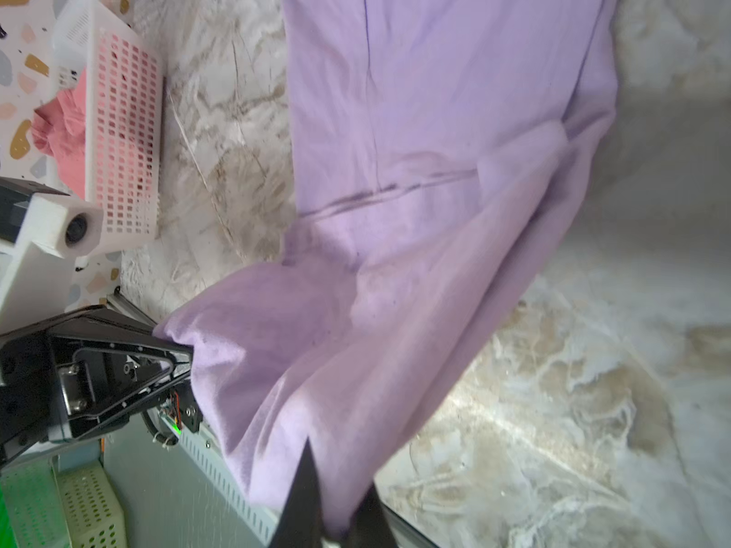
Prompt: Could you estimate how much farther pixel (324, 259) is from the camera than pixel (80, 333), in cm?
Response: About 9.8 cm

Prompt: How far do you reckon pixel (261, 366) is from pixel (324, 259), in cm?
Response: About 10.4 cm

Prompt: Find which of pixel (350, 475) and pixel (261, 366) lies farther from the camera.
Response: Pixel (261, 366)

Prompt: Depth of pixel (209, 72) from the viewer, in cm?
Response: About 38.4 cm

